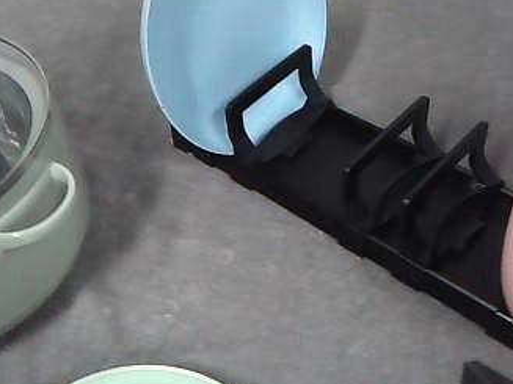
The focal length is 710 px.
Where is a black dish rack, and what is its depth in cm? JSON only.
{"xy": [352, 192], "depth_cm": 53.5}
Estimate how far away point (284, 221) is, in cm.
58.4
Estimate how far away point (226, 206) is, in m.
0.602
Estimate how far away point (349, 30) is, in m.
0.743
